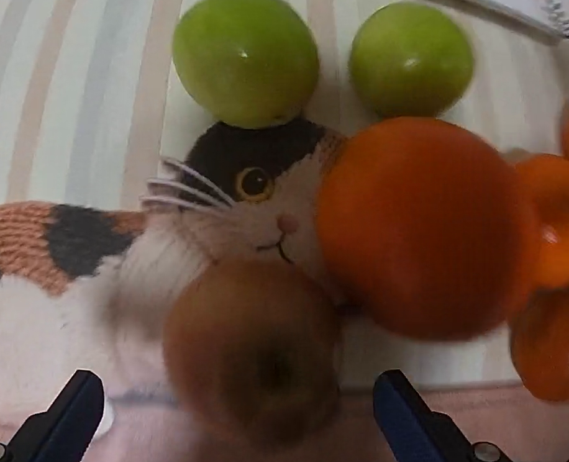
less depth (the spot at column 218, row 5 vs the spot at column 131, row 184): spot at column 218, row 5
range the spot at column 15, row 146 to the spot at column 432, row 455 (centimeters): 19
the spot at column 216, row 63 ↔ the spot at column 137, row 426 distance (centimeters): 13
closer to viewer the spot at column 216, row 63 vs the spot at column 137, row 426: spot at column 216, row 63
